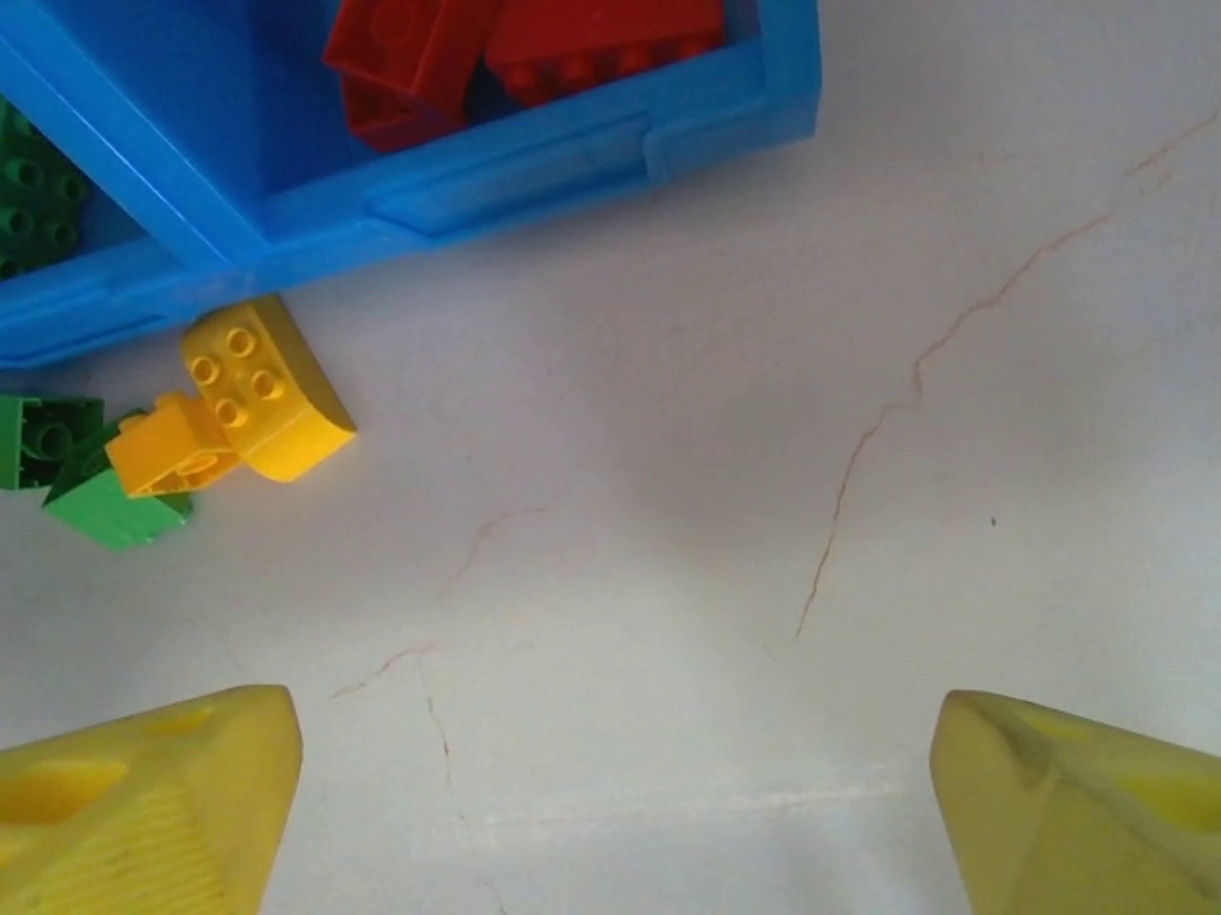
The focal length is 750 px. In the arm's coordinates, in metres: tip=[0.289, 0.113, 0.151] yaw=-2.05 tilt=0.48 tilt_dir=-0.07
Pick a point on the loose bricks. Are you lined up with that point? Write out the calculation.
Loose bricks: at (260, 391)
Spot straight below the gripper: (706, 555)
Offset right in the image ≈ -0.138 m
Offset up in the image ≈ 0.050 m
Image right, in the arm's axes = (cos(yaw), sin(yaw)) = (cos(-2.05), sin(-2.05)) = (-0.461, -0.887)
Image up, in the arm's axes = (-sin(yaw), cos(yaw)) = (0.887, -0.461)
Move = offset right × image right + offset up × image up = -0.138 × (-0.461, -0.887) + 0.050 × (0.887, -0.461) = (0.108, 0.099) m
Goal = tip + move = (0.289, 0.113) + (0.108, 0.099) = (0.397, 0.212) m
Length of the move = √(0.108² + 0.099²) = 0.147 m
Lined up (within 0.02 m)? 0.147 ≥ 0.02, so no
